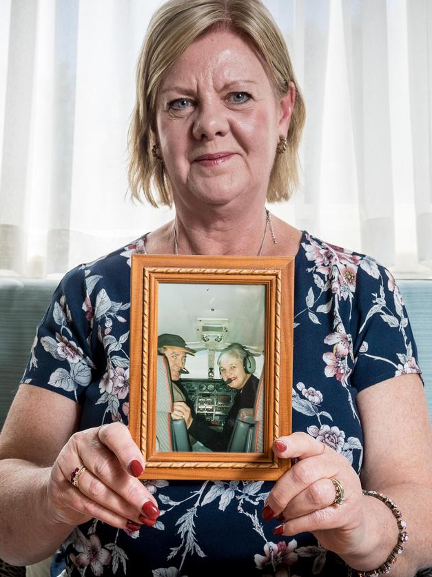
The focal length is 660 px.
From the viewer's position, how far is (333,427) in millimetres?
1043

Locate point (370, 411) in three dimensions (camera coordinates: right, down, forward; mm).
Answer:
(252, 200, 1073)

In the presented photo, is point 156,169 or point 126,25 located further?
point 126,25

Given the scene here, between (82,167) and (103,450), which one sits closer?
(103,450)

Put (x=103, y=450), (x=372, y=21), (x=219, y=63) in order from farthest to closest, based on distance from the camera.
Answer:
(x=372, y=21) > (x=219, y=63) > (x=103, y=450)

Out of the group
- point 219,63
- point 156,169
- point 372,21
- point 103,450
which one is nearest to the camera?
point 103,450

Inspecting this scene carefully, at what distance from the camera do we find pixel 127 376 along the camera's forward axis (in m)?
1.09

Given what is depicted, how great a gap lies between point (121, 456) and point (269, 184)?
79 cm

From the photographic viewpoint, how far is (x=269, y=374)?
78 centimetres

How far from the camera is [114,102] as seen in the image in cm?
211

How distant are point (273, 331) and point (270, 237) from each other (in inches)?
17.6

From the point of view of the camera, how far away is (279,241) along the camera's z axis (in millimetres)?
1210

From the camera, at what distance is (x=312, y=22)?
79.9 inches

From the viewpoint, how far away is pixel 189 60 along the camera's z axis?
1.11 metres

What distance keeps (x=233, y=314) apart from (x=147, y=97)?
0.58 metres

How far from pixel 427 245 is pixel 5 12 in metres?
1.55

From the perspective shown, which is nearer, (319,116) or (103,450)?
(103,450)

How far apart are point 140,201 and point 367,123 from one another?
916mm

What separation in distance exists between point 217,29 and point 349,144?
38.5 inches

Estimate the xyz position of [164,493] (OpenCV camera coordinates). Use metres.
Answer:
(-0.08, 0.31, 1.01)

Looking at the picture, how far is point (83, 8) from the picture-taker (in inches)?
83.2

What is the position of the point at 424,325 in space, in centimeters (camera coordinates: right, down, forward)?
(46, 8, 145)

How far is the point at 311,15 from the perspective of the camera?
2.03 meters
